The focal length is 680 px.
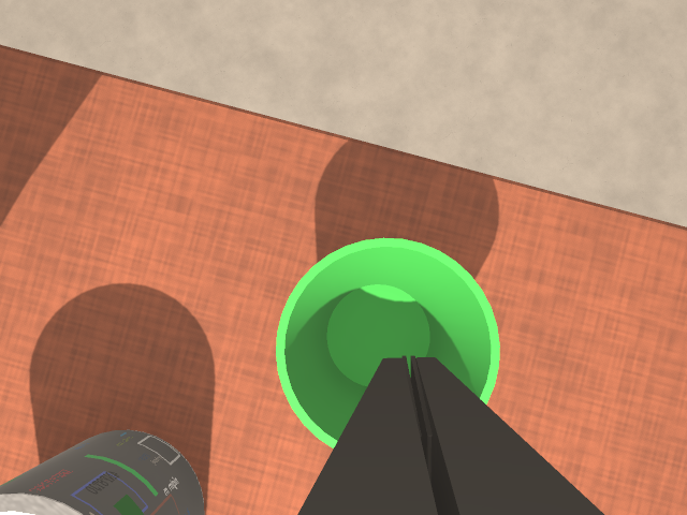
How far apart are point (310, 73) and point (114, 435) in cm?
96.1

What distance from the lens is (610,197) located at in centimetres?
115.6

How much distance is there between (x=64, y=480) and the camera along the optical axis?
0.229m

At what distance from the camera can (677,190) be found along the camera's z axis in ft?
3.790

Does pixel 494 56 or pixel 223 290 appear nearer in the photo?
pixel 223 290

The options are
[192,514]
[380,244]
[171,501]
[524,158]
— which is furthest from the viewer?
[524,158]

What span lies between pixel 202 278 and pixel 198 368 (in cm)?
4.2

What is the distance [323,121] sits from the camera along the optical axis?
117.0 centimetres

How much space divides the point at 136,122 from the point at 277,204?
0.078 m

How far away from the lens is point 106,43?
1182 mm

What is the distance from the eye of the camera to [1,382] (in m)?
0.318

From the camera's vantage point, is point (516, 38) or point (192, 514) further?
point (516, 38)

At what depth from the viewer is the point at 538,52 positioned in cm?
117.2

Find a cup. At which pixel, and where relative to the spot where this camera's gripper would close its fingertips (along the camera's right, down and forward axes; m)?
(377, 322), offset (0.004, 0.007, 0.194)

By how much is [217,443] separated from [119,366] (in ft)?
0.191

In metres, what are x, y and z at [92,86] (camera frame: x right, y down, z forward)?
(-0.120, -0.082, 0.326)

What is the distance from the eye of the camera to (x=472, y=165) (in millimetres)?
1162

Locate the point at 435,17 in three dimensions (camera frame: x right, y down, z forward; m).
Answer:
(0.159, -0.415, 1.178)
